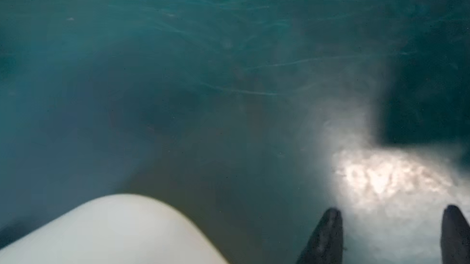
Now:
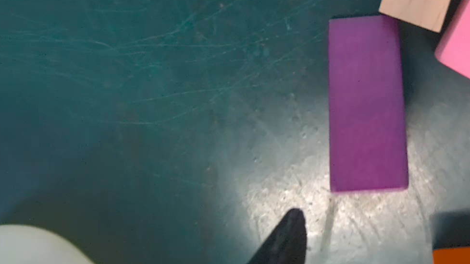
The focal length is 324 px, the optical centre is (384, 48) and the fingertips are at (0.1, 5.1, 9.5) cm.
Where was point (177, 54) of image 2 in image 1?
[308, 9]
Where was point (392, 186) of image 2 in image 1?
out of view
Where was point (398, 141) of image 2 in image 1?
out of view
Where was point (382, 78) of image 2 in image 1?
out of view
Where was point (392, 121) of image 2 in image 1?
out of view
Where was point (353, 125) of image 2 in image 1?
out of view
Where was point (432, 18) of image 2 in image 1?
out of view
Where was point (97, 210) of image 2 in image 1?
[216, 188]
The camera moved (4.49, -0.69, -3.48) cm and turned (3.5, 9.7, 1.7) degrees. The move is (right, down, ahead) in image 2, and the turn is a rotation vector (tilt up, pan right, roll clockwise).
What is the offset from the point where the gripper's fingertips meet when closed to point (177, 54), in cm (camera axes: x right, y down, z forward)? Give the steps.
Match in image 1: (308, 9)
Lens distortion: small
With the camera's turn undone = (308, 9) rotated by (-3.5, -9.7, -1.7) degrees = (247, 31)
Parallax in x = 247 - 177 = 70 px
Pixels from centre = 247 - 384 = -137 px
Depth = (focal length * move right - pixels from centre * move ahead) / parallax = (324 * 4.49 - (-137) * (-3.48)) / 70 = (1454.76 - 476.76) / 70 = 978 / 70 = 14.0 cm
Right of the camera = (x - centre x) * depth / focal length = (177 - 384) * 14.0 / 324 = -8.9 cm
Down from the camera = (y - centre y) * depth / focal length = (54 - 48) * 14.0 / 324 = 0.3 cm
From the fingertips = (right, down, depth) - fingertips = (-8.9, 0.3, 14.0) - (0.1, 5.1, 9.5) = (-9.0, -4.8, 4.5) cm
Between the fingers? no
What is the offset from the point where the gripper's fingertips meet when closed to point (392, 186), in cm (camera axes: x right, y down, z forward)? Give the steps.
Match in image 1: out of view, so can't triangulate
Depth ≈ 11.6 cm
Right of the camera ≈ 0.3 cm
Down from the camera ≈ 4.6 cm
From the fingertips = (right, down, depth) - fingertips = (0.3, 4.6, 11.6) - (0.1, 5.1, 9.5) = (0.2, -0.5, 2.1) cm
Between the fingers? no
